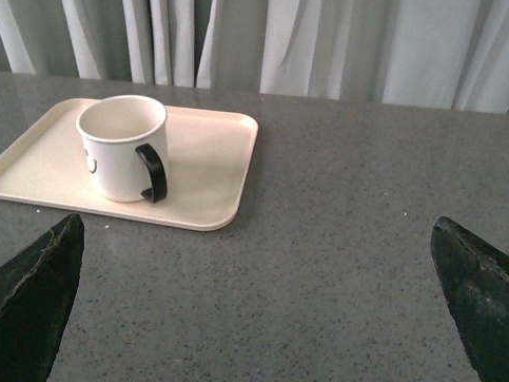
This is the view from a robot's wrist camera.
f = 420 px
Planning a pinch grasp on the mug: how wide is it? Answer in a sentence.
That'd be about 0.083 meters.
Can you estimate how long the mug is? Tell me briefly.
Probably 0.118 meters.
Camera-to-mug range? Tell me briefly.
About 0.414 meters.
